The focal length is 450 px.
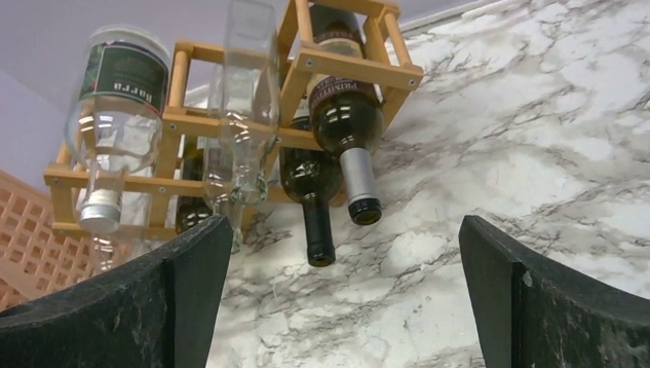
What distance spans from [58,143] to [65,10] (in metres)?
0.323

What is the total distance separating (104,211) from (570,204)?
1.519 feet

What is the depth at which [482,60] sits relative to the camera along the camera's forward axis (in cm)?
60.9

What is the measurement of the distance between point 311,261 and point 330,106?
0.529 feet

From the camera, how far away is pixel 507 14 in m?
0.629

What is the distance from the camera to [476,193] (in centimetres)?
51.0

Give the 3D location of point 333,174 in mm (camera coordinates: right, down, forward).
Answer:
(11, -12, 511)

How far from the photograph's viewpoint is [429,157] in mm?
566

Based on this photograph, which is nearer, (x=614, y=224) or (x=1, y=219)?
(x=614, y=224)

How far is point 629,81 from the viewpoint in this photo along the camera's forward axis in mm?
488

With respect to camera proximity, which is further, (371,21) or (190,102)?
(190,102)

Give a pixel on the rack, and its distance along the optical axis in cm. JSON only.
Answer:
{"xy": [357, 67], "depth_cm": 40.8}

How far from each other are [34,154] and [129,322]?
101.2cm

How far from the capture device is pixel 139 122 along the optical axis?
1.526 feet

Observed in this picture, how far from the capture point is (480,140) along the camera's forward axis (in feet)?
1.788

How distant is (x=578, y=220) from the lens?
1.450ft

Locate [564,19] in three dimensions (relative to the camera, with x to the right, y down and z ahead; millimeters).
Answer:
(330, -227, 578)

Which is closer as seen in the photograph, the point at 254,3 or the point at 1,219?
the point at 254,3
